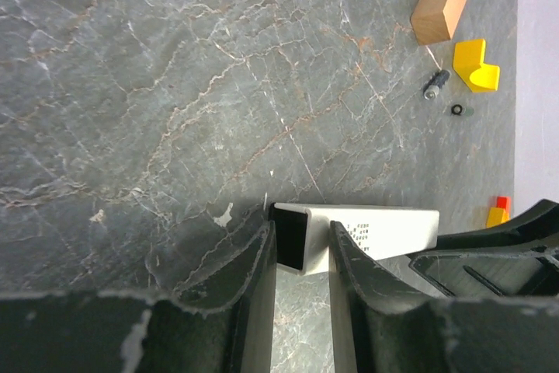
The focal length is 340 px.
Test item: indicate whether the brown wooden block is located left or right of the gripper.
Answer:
right
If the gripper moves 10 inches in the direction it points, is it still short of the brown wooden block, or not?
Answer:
no
